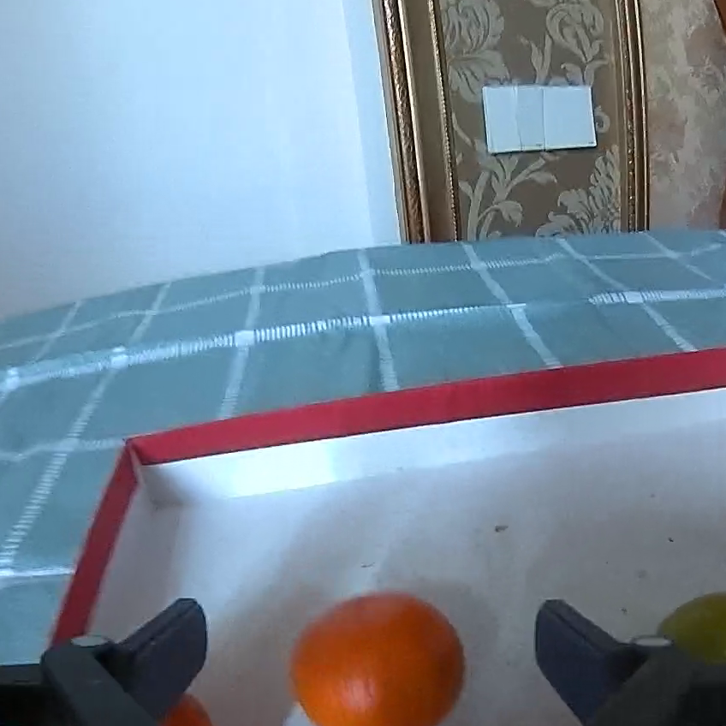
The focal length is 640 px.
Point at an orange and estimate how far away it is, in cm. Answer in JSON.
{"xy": [377, 670], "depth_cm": 14.6}
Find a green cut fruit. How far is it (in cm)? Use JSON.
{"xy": [723, 628], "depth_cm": 14.3}
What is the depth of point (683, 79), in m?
0.822
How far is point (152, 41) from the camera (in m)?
0.618
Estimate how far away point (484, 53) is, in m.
0.669
